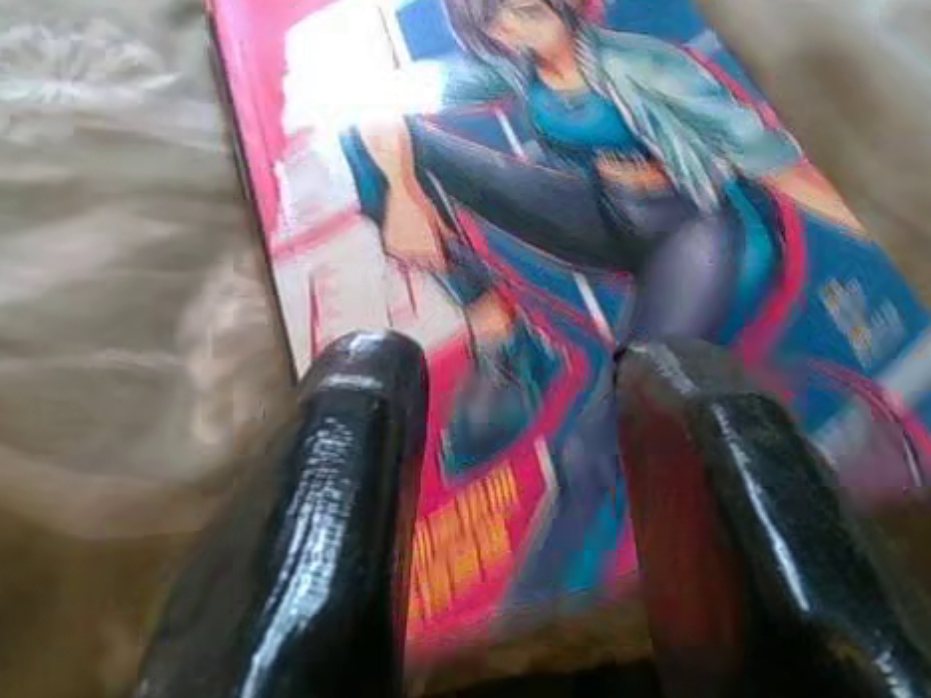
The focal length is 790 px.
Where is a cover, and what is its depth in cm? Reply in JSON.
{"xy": [513, 160], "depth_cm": 20.7}
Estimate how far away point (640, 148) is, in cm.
21.3
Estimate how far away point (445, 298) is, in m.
0.19
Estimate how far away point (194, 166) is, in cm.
21.0
